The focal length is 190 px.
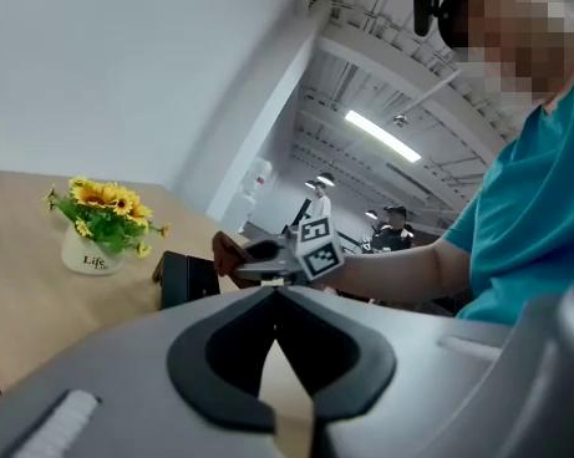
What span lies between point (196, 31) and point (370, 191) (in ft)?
15.337

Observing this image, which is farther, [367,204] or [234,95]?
[367,204]

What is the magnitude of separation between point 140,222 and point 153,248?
0.723ft

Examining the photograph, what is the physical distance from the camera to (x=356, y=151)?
3833 mm

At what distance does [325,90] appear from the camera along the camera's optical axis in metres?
2.605

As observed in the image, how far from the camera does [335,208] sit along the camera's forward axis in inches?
176.42

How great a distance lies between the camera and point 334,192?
4.425 metres

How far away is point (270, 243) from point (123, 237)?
27.3 centimetres

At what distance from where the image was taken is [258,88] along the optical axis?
115.7 cm

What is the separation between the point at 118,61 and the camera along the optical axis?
1.023ft

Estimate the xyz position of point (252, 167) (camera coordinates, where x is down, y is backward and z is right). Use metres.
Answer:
(-0.694, -2.012, -0.389)

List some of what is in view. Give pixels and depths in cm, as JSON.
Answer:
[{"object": "phone", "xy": [187, 278], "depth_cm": 32.6}, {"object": "cloth", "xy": [227, 250], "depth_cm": 31.8}]

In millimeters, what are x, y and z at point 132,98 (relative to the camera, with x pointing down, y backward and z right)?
(-474, -459, -575)

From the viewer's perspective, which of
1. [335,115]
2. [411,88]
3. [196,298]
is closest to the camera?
[196,298]

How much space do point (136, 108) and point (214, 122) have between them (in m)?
0.693

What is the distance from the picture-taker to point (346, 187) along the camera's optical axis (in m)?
4.422

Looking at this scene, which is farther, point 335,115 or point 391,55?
point 335,115

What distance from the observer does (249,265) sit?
0.329 meters
